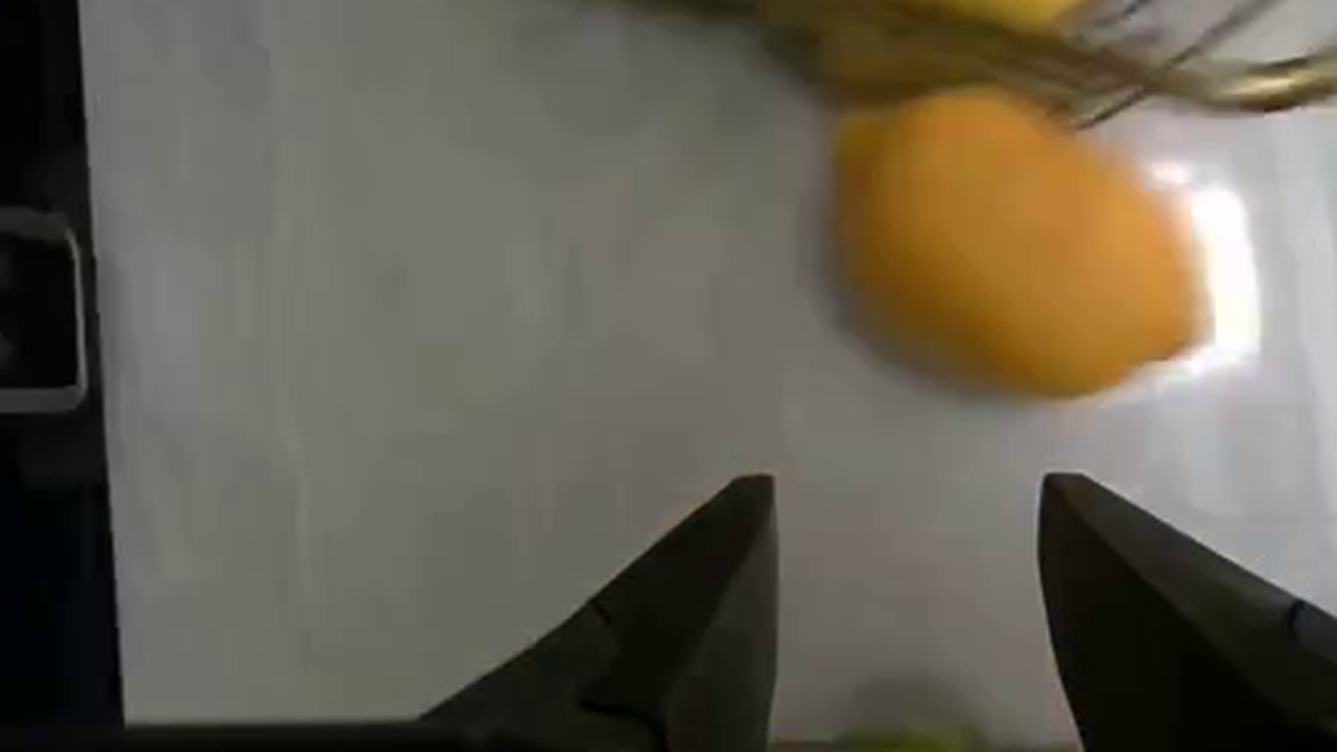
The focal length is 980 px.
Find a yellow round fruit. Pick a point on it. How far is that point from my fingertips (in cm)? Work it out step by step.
Where the fingertips would meet: pixel (910, 522), depth ≈ 10.9 cm
Yellow round fruit: pixel (1017, 247), depth ≈ 18.5 cm
Forward = object depth - fingertip depth = 18.5 - 10.9 = 7.6 cm
Right of the fingertips ≈ 2.7 cm
Down from the fingertips ≈ -3.9 cm
Straight-line distance = √(forward² + right² + down²) = √(7.6² + 2.7² + (-3.9)²) = 9.0 cm
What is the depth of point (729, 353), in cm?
23.4
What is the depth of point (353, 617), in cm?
24.1
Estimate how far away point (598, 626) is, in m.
0.071
